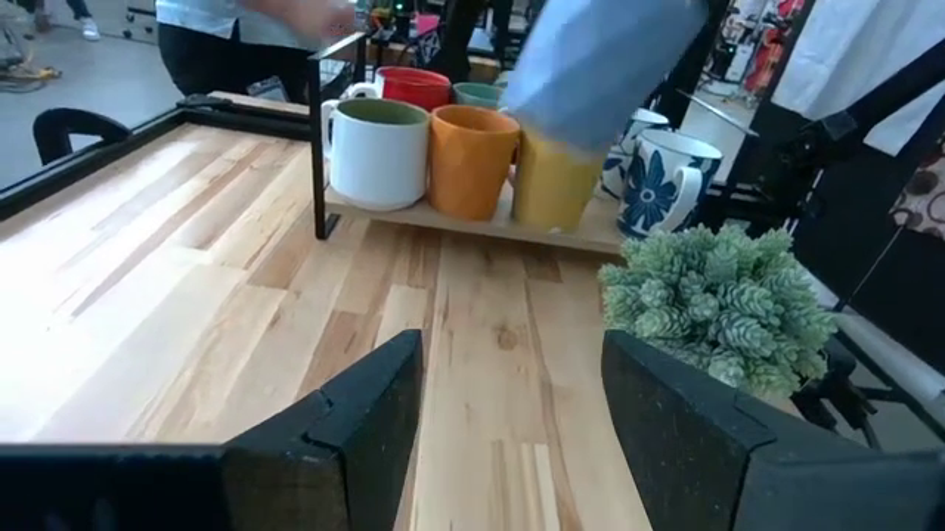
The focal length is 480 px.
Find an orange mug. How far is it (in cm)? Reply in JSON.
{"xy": [474, 134], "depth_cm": 44.4}
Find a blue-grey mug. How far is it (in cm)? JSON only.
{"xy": [674, 167], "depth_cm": 46.1}
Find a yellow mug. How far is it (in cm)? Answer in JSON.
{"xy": [555, 176], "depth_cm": 47.1}
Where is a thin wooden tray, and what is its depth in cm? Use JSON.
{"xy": [598, 238], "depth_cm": 51.7}
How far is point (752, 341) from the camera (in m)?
0.292
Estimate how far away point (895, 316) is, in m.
2.125
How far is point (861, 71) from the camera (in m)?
2.215
